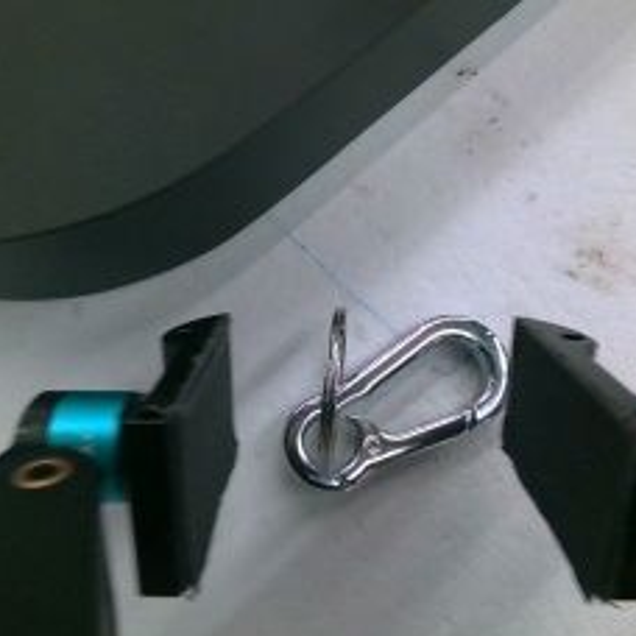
would the silver carabiner clip be more than 50 mm across
A: No B: Yes
Answer: A
Work out how long the silver carabiner clip is.
A: 83 mm B: 51 mm
Answer: B
